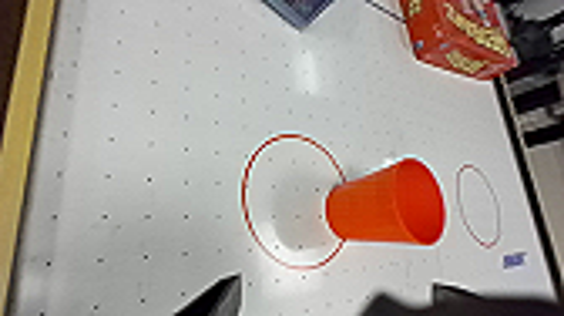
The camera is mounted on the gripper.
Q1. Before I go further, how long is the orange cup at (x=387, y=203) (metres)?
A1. 0.10

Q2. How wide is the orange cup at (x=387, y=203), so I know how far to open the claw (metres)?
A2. 0.06

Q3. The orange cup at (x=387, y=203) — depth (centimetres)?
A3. 23

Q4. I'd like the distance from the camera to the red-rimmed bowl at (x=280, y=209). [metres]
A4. 0.27

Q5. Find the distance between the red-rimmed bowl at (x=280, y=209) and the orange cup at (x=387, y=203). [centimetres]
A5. 9

